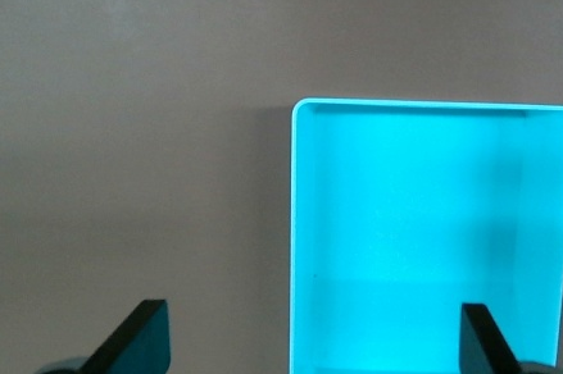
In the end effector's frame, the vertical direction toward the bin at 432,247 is down.
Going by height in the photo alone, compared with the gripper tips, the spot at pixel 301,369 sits lower.
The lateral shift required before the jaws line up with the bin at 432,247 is 10.1 centimeters to the right.
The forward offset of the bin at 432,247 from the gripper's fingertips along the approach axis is 35.7 centimeters.
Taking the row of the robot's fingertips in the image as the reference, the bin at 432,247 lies above it.
